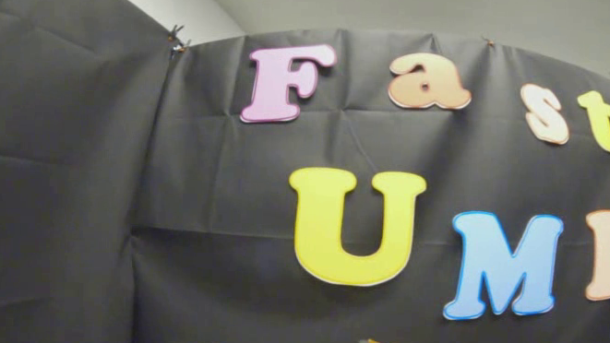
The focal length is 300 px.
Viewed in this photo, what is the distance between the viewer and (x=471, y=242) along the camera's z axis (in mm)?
686

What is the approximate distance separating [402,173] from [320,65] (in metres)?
0.52

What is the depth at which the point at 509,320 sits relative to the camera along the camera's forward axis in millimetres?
579

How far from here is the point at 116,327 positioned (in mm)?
658

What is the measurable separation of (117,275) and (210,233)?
34.9cm

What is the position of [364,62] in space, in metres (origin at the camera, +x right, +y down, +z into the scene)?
(0.207, -0.436, 0.947)

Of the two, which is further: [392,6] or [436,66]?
[392,6]

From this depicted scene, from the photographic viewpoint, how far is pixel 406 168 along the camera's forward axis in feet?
2.63

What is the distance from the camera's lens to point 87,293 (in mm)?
597

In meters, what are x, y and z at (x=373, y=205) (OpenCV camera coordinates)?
(0.188, 0.101, 0.787)

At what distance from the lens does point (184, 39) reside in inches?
47.68

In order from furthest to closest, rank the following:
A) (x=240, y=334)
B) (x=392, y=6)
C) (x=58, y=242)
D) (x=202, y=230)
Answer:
1. (x=392, y=6)
2. (x=202, y=230)
3. (x=240, y=334)
4. (x=58, y=242)

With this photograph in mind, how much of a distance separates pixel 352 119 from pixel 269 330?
741mm

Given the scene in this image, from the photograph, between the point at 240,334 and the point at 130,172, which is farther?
the point at 130,172

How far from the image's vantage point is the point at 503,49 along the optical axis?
842 mm

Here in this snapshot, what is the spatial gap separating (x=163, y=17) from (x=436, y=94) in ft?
5.26

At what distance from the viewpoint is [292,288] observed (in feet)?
2.39

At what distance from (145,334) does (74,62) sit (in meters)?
1.01

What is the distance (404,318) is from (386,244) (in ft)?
0.77

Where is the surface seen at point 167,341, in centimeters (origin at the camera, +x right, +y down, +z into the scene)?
(-43.6, 59.3, 70.7)

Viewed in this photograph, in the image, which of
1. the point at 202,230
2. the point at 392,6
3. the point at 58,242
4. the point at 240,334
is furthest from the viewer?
the point at 392,6

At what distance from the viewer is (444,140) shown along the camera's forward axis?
0.80m

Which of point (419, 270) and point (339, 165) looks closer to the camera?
point (419, 270)
